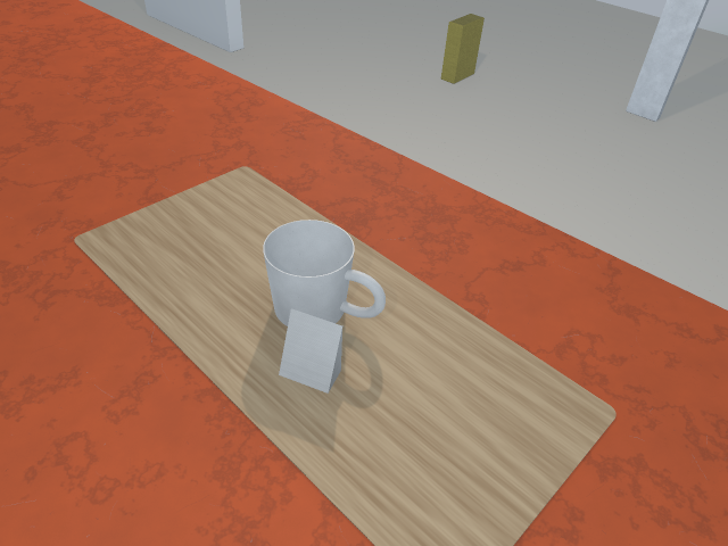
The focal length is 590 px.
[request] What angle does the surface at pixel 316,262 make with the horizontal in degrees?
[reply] 85
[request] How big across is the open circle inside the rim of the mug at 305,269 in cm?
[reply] 8
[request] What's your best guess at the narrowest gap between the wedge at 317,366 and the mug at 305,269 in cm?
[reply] 2
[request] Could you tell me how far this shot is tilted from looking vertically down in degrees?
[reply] 48
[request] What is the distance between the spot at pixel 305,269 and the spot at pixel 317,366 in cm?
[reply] 13
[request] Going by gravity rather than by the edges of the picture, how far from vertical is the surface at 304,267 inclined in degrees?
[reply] 5
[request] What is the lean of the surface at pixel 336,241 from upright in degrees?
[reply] 5
